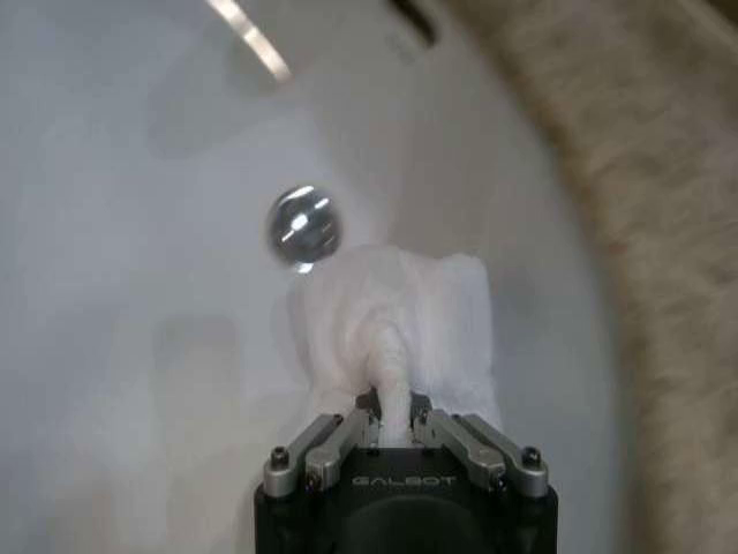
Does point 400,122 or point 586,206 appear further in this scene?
point 400,122

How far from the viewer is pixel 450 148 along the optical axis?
279 millimetres

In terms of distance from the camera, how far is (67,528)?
25.0 cm

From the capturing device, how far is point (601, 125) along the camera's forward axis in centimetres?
20.5

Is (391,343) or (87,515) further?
(87,515)

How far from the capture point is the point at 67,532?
250 millimetres

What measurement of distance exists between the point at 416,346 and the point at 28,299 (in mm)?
312

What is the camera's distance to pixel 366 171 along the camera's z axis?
0.33m

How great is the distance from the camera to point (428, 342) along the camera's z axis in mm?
214

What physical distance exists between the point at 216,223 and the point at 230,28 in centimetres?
12.9

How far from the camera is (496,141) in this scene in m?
0.25

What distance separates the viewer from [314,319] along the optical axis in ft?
0.76

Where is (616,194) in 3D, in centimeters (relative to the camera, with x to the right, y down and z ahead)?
(12.9, -3.4, 19.5)

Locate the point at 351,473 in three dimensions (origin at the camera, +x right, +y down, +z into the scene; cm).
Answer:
(-0.7, 5.3, 13.6)

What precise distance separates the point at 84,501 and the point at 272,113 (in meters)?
0.26

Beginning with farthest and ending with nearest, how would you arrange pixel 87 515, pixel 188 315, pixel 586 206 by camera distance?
1. pixel 188 315
2. pixel 87 515
3. pixel 586 206

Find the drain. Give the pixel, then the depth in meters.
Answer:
[303, 224], 0.334 meters

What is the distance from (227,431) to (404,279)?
0.19 meters

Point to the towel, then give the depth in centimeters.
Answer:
(398, 329), 21.0 centimeters
